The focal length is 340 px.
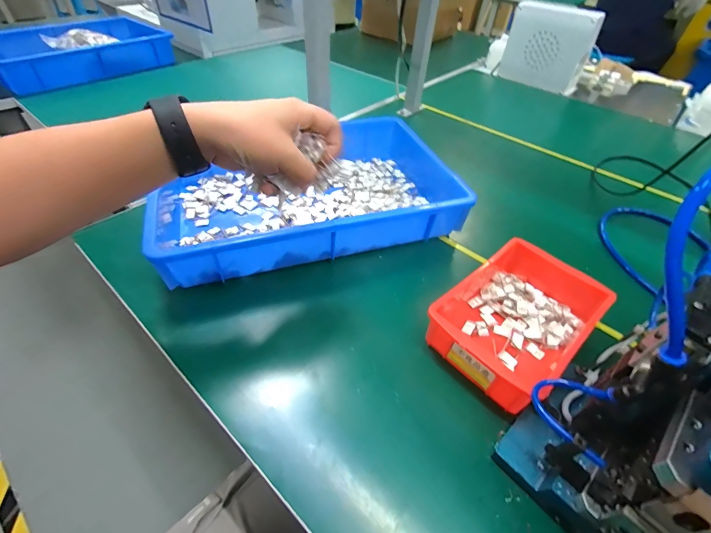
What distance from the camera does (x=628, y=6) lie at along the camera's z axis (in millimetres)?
1724

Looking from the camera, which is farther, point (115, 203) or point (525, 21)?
point (525, 21)

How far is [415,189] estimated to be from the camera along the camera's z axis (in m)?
0.616

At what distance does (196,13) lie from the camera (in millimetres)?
1030

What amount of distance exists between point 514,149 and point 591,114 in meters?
0.435

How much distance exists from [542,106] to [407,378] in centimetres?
106.7

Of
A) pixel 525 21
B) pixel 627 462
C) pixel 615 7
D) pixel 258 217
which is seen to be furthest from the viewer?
pixel 615 7

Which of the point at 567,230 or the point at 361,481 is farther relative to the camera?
the point at 567,230

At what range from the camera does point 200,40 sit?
1.043 meters

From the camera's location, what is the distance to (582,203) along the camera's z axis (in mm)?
689

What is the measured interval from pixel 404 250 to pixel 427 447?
276 millimetres

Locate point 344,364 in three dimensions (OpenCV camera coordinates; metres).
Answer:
(-0.012, 0.110, 0.383)

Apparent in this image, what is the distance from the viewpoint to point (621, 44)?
1863 millimetres

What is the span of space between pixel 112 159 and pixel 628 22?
2525mm

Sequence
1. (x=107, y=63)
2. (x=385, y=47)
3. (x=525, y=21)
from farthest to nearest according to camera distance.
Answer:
(x=385, y=47) → (x=525, y=21) → (x=107, y=63)

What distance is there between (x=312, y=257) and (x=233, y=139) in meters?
0.207

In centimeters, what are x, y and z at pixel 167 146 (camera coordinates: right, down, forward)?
(-15.6, -9.9, 28.2)

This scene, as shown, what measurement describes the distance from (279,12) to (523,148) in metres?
1.026

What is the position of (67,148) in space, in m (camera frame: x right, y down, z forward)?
(-0.215, -0.088, 0.253)

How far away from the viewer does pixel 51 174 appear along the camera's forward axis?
25.3 cm

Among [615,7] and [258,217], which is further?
[615,7]

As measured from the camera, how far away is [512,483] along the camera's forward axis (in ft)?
1.010

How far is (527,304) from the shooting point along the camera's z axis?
433mm
